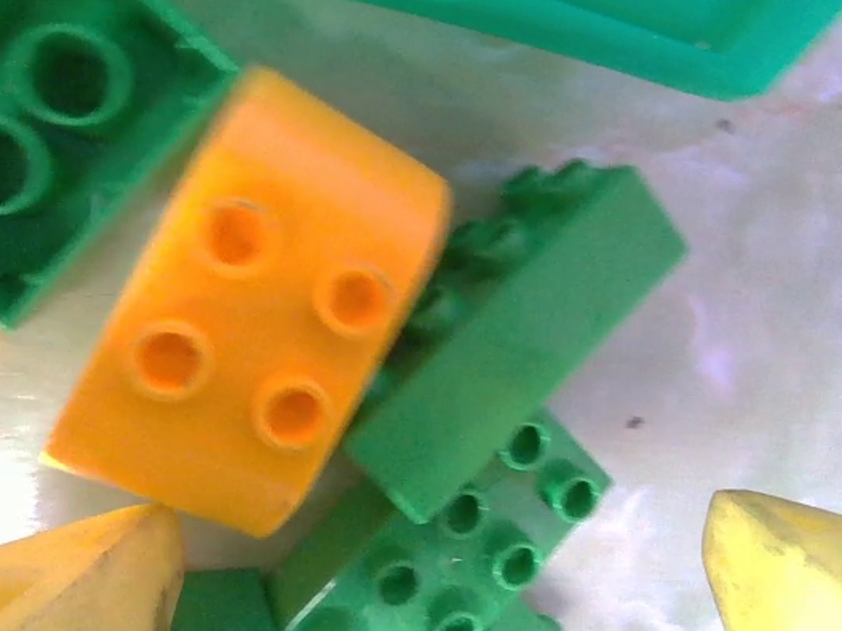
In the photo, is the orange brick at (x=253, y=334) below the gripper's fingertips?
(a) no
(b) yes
(a) no

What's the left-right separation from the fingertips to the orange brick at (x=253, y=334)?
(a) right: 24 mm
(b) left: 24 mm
(b) left: 24 mm

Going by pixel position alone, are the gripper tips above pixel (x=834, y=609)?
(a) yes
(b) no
(a) yes

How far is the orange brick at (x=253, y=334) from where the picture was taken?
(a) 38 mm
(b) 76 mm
(b) 76 mm

